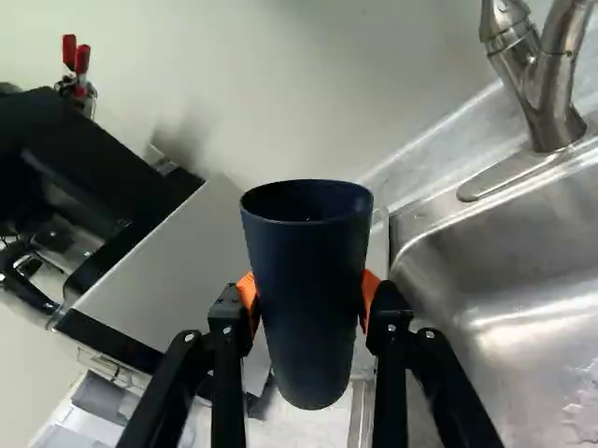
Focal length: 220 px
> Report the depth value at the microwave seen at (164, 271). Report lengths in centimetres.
about 34 centimetres
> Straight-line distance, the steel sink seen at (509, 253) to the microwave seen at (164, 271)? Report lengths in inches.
about 21 inches
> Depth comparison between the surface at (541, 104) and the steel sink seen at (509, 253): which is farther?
the steel sink seen at (509, 253)
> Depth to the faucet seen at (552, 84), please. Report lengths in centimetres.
about 22 centimetres
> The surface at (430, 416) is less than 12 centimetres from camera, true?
nope
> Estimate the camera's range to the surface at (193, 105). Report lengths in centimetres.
about 48 centimetres
